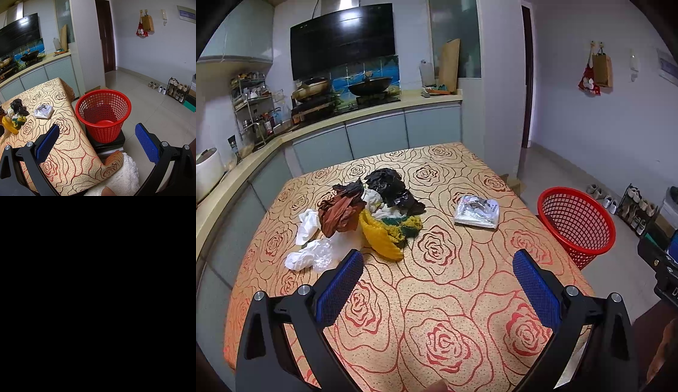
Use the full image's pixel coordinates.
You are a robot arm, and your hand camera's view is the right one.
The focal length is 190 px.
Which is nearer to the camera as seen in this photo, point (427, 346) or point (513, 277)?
point (427, 346)

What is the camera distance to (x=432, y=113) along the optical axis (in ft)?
3.553

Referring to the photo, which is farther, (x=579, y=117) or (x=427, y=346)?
(x=579, y=117)

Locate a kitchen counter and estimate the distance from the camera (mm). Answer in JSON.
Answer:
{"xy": [376, 108], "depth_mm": 948}

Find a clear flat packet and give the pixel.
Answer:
(478, 211)

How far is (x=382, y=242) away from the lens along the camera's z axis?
22.7 centimetres

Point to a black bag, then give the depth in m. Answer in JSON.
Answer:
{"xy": [391, 190], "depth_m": 0.312}

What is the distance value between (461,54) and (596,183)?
1795 millimetres

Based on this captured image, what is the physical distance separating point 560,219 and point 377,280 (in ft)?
1.514

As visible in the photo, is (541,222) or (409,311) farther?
(541,222)

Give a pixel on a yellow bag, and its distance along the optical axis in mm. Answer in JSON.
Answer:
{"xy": [382, 242], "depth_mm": 226}

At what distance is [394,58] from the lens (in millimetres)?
1198

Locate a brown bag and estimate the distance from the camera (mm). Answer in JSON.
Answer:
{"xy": [340, 211], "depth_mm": 206}

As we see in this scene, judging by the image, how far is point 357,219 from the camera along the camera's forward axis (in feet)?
0.749

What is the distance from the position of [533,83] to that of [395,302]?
2568 millimetres

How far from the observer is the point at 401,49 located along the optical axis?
1164 millimetres

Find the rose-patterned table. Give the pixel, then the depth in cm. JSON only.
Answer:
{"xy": [452, 302], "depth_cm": 20.6}

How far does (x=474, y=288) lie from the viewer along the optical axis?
0.217 metres

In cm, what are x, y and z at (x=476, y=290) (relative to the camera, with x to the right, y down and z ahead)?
(5.1, 11.6, 21.6)

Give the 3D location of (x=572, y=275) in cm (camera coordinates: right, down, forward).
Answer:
(20.1, 11.2, 20.5)

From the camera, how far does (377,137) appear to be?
3.435ft

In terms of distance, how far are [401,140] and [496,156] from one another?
2.016ft

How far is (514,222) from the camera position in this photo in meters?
0.308
